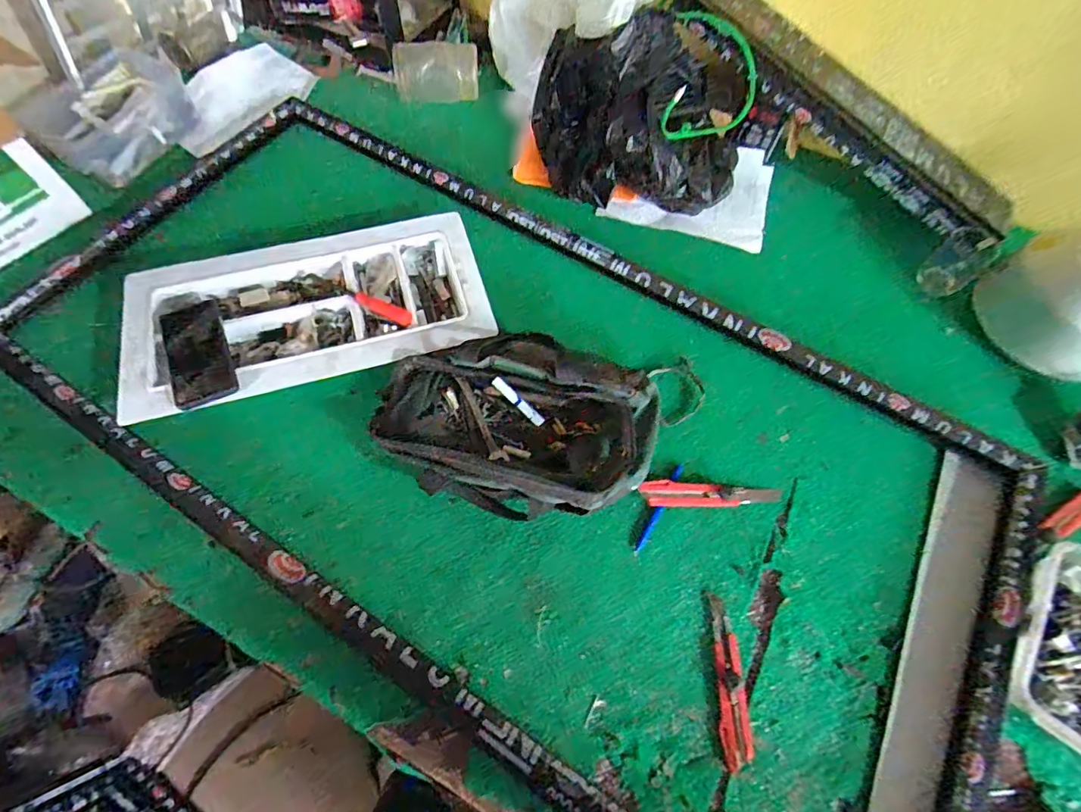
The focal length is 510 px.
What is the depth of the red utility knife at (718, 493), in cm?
68.0
